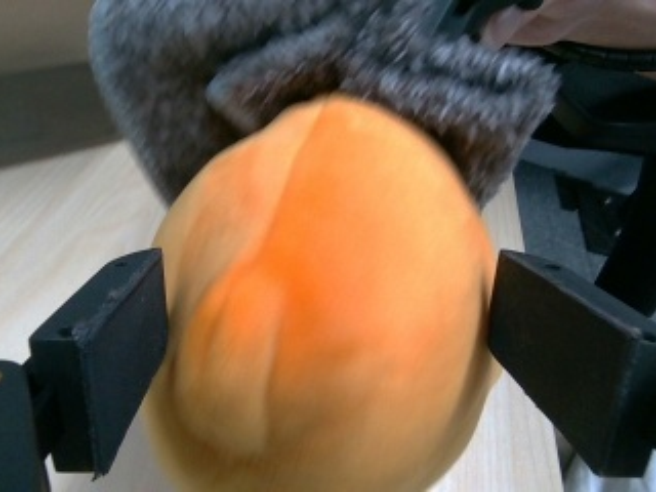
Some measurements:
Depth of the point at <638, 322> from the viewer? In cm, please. ~7.2 cm
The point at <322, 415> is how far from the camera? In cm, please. ~7.9 cm
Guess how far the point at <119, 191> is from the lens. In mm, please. ~265 mm
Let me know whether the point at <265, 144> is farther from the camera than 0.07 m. yes
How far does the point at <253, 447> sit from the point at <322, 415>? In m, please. ~0.015 m
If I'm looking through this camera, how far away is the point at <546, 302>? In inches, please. ~3.4 in
